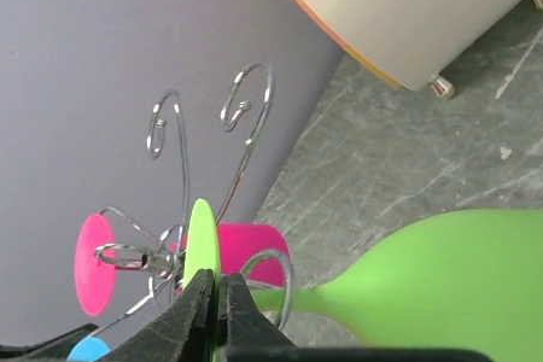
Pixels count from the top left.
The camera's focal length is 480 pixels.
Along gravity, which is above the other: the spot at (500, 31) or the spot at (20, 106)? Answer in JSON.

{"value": "spot at (20, 106)"}

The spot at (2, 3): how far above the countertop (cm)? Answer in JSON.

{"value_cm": 43.7}

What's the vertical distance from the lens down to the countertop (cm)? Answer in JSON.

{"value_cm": 44.9}

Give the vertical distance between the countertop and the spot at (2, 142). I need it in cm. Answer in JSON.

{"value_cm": 38.6}

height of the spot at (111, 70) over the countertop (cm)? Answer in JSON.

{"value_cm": 29.4}

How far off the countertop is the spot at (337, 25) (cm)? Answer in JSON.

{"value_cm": 19.7}

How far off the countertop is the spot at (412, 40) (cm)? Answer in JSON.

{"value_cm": 13.2}

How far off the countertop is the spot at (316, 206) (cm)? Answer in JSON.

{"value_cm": 0.0}

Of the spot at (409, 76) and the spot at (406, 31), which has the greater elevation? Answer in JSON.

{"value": "spot at (406, 31)"}

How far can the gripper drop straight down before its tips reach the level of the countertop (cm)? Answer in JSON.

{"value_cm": 36.5}

